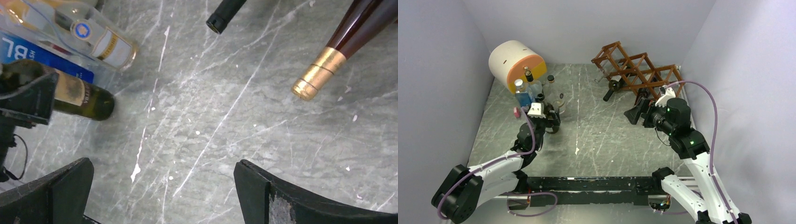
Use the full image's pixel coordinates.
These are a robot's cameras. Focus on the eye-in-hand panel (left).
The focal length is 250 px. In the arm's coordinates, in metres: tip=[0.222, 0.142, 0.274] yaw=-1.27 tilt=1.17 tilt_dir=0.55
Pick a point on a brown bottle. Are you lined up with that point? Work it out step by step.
Brown bottle: pixel (362, 26)
Going straight down, the gripper lands at: (258, 181)
Offset right in the picture ≈ 0.141 m
Offset up in the picture ≈ 0.163 m
Picture right, in the arm's axes = (cos(yaw), sin(yaw)) = (cos(-1.27), sin(-1.27)) = (0.296, -0.955)
Picture up, in the arm's axes = (-sin(yaw), cos(yaw)) = (0.955, 0.296)
Move = offset right × picture right + offset up × picture up = 0.141 × (0.296, -0.955) + 0.163 × (0.955, 0.296) = (0.197, -0.086) m
Goal = tip + move = (0.222, 0.142) + (0.197, -0.086) = (0.419, 0.056) m
Length of the move = √(0.197² + (-0.086)²) = 0.215 m
Lined up (within 0.02 m)? 0.215 ≥ 0.02, so no
